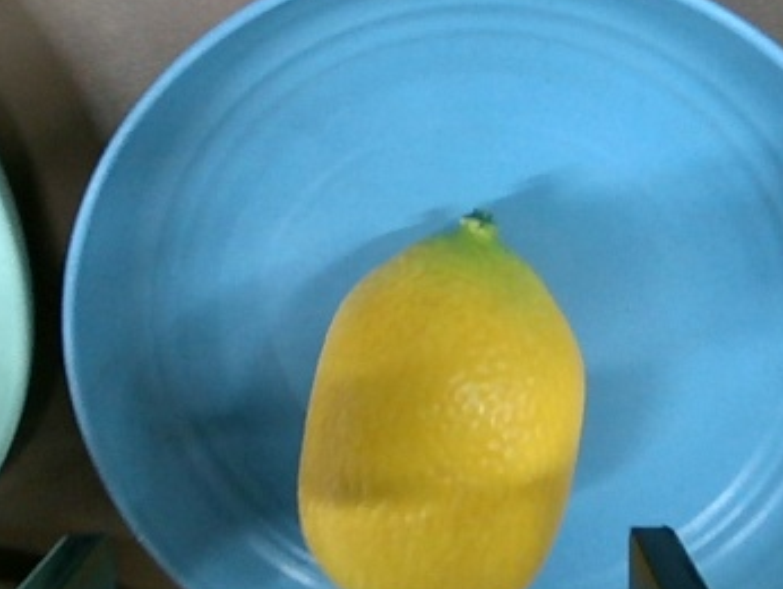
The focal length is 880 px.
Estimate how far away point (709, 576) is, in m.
0.220
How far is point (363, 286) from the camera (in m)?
0.189
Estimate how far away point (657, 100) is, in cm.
18.7
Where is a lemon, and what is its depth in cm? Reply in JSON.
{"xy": [442, 424], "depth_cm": 16.4}
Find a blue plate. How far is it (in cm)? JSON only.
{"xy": [720, 243], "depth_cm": 19.7}
